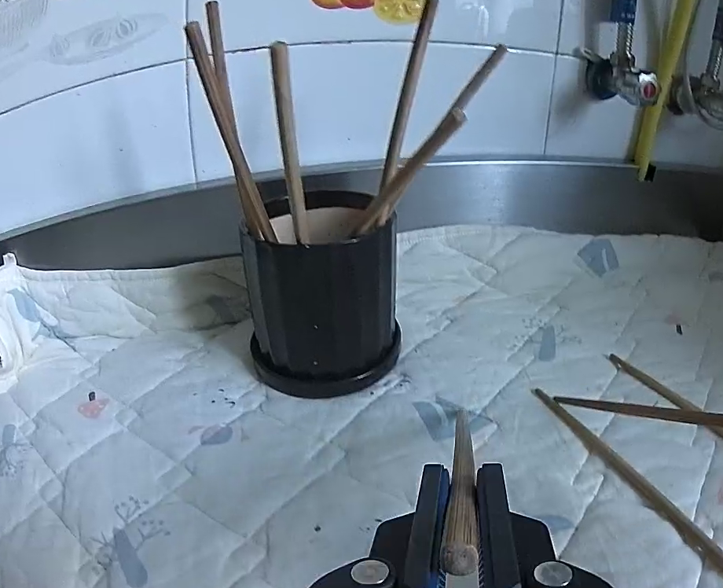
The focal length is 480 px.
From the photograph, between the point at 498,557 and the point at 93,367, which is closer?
the point at 498,557

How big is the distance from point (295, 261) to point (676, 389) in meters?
0.286

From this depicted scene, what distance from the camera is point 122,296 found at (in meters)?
0.388

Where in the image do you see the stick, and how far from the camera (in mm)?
[702,419], 266 mm

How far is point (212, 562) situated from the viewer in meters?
0.215

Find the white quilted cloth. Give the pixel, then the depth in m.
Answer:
(152, 474), 0.268 m

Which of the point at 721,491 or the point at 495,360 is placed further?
the point at 495,360

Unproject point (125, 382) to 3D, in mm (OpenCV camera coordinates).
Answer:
(-189, 62, 344)

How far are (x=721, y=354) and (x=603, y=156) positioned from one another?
9.79 inches

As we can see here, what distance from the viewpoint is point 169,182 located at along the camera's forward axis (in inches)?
15.47

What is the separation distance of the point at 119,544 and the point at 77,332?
0.733ft

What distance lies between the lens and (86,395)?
0.331 meters

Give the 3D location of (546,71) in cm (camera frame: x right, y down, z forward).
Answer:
(16.5, -22.1, 40.7)

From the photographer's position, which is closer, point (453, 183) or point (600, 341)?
point (600, 341)

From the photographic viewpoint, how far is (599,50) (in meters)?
0.400

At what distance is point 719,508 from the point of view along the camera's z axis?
8.01 inches

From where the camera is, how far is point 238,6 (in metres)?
0.334

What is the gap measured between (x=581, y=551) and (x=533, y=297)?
258 mm

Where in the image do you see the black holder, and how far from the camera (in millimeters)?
[323, 309], 299 millimeters

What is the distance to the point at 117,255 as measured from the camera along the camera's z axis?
1.253 feet
